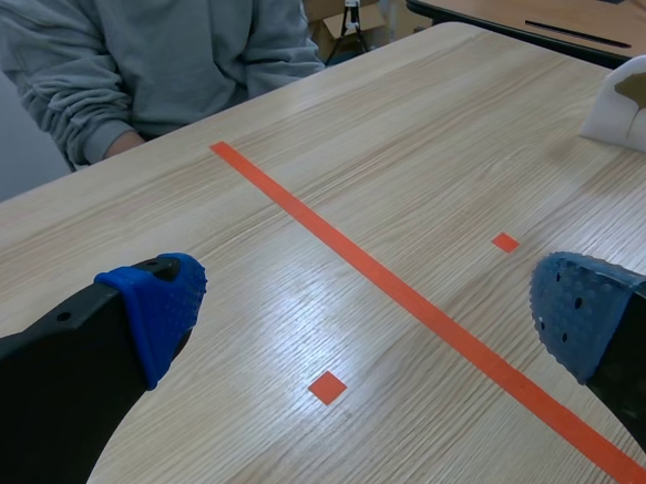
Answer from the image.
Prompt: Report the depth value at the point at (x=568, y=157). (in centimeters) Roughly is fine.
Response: ~49 centimeters

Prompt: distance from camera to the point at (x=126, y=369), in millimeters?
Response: ~87 millimeters

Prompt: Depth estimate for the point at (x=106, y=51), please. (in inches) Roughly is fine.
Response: ~27 inches

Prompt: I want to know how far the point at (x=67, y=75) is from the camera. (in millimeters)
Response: ~634 millimeters

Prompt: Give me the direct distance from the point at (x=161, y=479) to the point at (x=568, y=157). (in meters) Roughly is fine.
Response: ~0.50 meters

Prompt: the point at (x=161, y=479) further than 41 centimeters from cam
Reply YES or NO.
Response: NO

